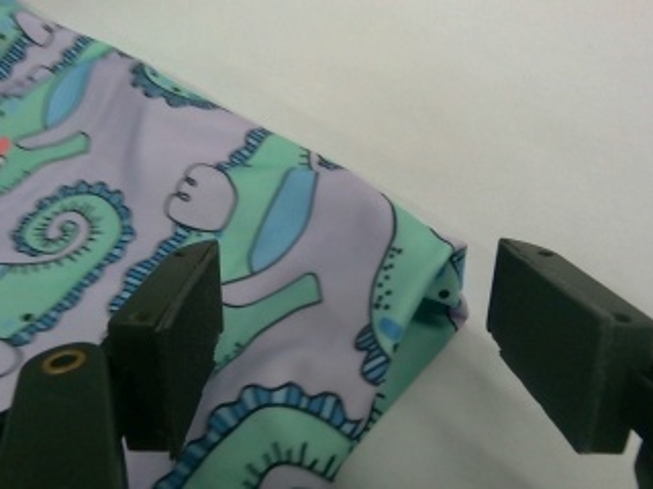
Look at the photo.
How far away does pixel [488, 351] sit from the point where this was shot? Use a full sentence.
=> Pixel [488, 351] lies at roughly 13 cm from the camera.
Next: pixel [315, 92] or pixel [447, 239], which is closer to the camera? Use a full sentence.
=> Weighing pixel [315, 92] against pixel [447, 239] for camera distance, the nearer is pixel [447, 239].
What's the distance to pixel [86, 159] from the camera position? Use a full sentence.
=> The picture puts pixel [86, 159] at a depth of 16 cm.
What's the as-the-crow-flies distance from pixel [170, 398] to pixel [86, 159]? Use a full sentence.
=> Pixel [86, 159] lies at a distance from pixel [170, 398] of about 12 cm.
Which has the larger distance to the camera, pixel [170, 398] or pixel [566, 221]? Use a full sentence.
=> Given pixel [170, 398] and pixel [566, 221], the farther one from the lens is pixel [566, 221].
